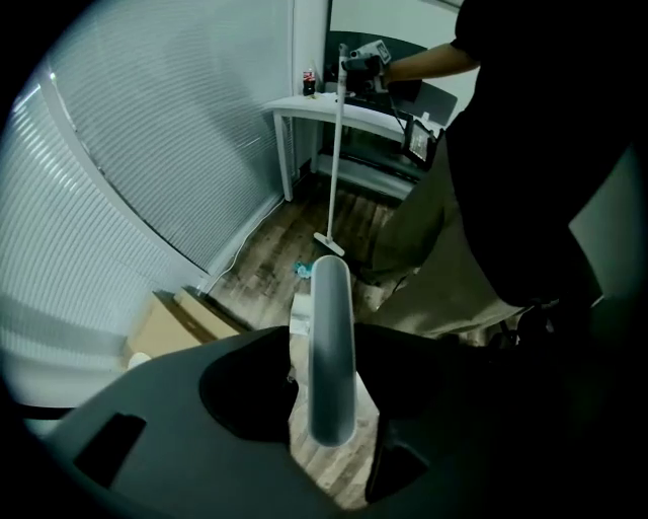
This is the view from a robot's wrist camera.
From the look of it, point (241, 174) is 76.7 centimetres from the camera.
From the viewpoint of this photo, point (380, 172) is 151.6 centimetres away.
Point (281, 153) is at a depth of 86.1 centimetres.
In the comparison between point (281, 130) and point (242, 131), the closer to the camera is point (242, 131).
From the viewpoint of this photo, point (243, 241) is 100.8 centimetres away.
Point (194, 315) sits 53.3 centimetres from the camera.
The actual distance between point (281, 130) and point (194, 315) is close to 106.3 centimetres.
